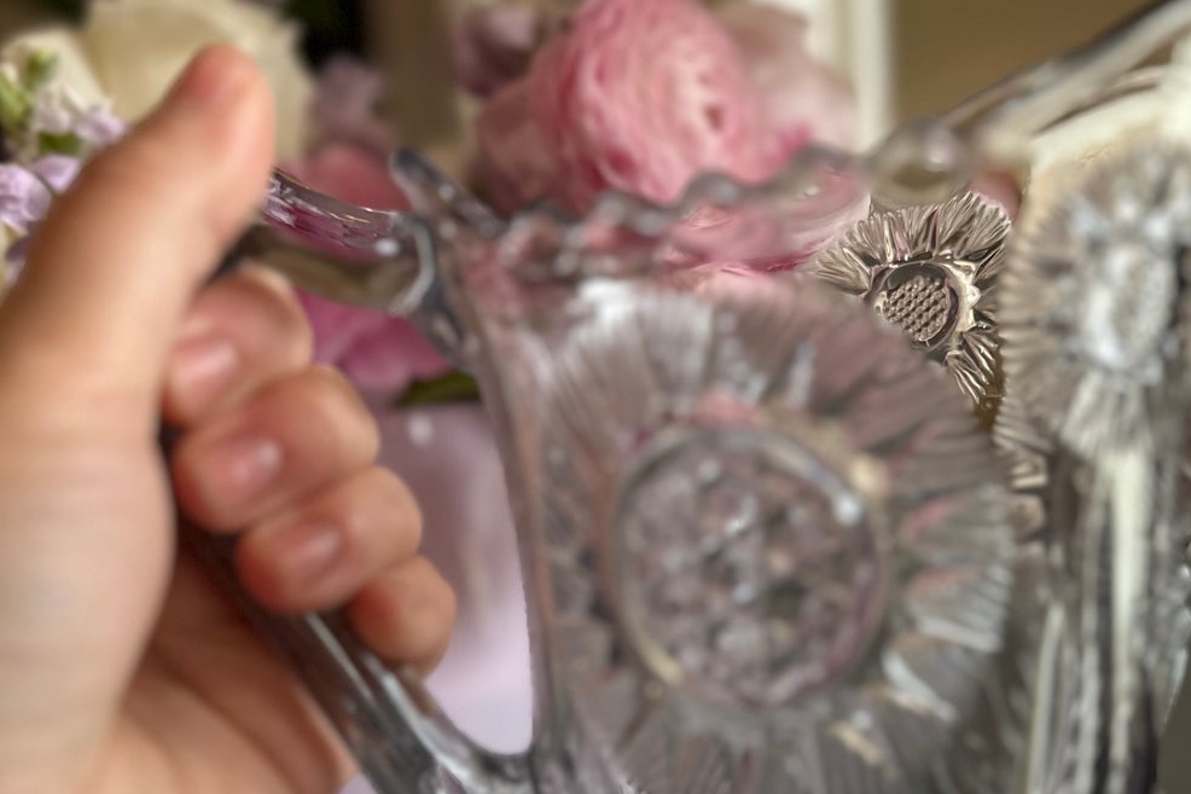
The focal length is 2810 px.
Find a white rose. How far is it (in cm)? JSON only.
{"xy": [162, 47], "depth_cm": 51.2}
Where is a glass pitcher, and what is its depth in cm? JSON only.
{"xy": [850, 786], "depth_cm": 34.8}
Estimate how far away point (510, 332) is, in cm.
34.4
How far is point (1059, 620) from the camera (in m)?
0.342
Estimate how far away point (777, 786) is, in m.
0.348
